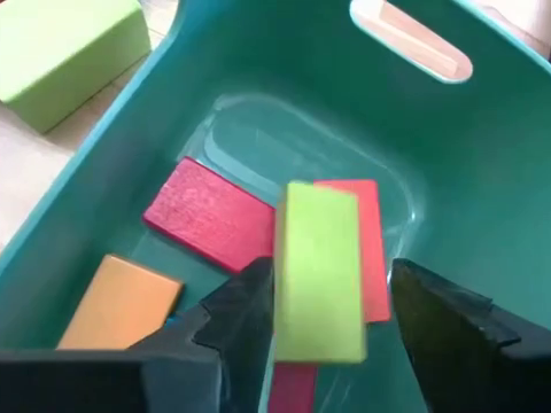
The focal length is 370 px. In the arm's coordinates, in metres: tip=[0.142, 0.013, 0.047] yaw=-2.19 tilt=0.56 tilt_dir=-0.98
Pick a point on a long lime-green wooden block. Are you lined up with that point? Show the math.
Long lime-green wooden block: pixel (318, 270)
Spot straight below the gripper: (326, 271)
Gap right in the picture ≈ -0.003 m
Gap up in the picture ≈ 0.000 m
Picture right, in the arm's axes = (cos(yaw), sin(yaw)) = (cos(-2.19), sin(-2.19)) = (-0.580, -0.814)
Picture up, in the arm's axes = (-sin(yaw), cos(yaw)) = (0.814, -0.580)
Move = gap right × picture right + gap up × picture up = -0.003 × (-0.580, -0.814) + 0.000 × (0.814, -0.580) = (0.002, 0.002) m
New position = tip + move = (0.142, 0.013) + (0.002, 0.002) = (0.144, 0.015) m
Distance to move = √(0.002² + 0.002²) = 0.003 m
Lined up (within 0.02 m)? 0.003 < 0.02, so yes
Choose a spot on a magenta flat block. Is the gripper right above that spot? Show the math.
Magenta flat block: pixel (208, 215)
Spot straight below the gripper: (326, 271)
Gap right in the picture ≈ -0.038 m
Gap up in the picture ≈ 0.022 m
Picture right, in the arm's axes = (cos(yaw), sin(yaw)) = (cos(-2.19), sin(-2.19)) = (-0.580, -0.814)
Picture up, in the arm's axes = (-sin(yaw), cos(yaw)) = (0.814, -0.580)
Move = gap right × picture right + gap up × picture up = -0.038 × (-0.580, -0.814) + 0.022 × (0.814, -0.580) = (0.040, 0.018) m
New position = tip + move = (0.142, 0.013) + (0.040, 0.018) = (0.182, 0.031) m
Distance to move = √(0.040² + 0.018²) = 0.044 m
Lined up (within 0.02 m)? 0.044 ≥ 0.02, so no
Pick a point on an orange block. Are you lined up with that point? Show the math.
Orange block: pixel (121, 301)
Spot straight below the gripper: (326, 271)
Gap right in the picture ≈ -0.067 m
Gap up in the picture ≈ -0.011 m
Picture right, in the arm's axes = (cos(yaw), sin(yaw)) = (cos(-2.19), sin(-2.19)) = (-0.580, -0.814)
Picture up, in the arm's axes = (-sin(yaw), cos(yaw)) = (0.814, -0.580)
Move = gap right × picture right + gap up × picture up = -0.067 × (-0.580, -0.814) + (-0.011) × (0.814, -0.580) = (0.030, 0.061) m
New position = tip + move = (0.142, 0.013) + (0.030, 0.061) = (0.172, 0.074) m
Distance to move = √(0.030² + 0.061²) = 0.068 m
Lined up (within 0.02 m)? 0.068 ≥ 0.02, so no
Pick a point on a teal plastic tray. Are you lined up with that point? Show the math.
Teal plastic tray: pixel (525, 149)
Spot straight below the gripper: (326, 271)
Gap right in the picture ≈ 0.070 m
Gap up in the picture ≈ 0.043 m
Picture right, in the arm's axes = (cos(yaw), sin(yaw)) = (cos(-2.19), sin(-2.19)) = (-0.580, -0.814)
Picture up, in the arm's axes = (-sin(yaw), cos(yaw)) = (0.814, -0.580)
Move = gap right × picture right + gap up × picture up = 0.070 × (-0.580, -0.814) + 0.043 × (0.814, -0.580) = (-0.006, -0.082) m
New position = tip + move = (0.142, 0.013) + (-0.006, -0.082) = (0.136, -0.069) m
Distance to move = √((-0.006)² + (-0.082)²) = 0.082 m
Lined up (within 0.02 m)? 0.082 ≥ 0.02, so no
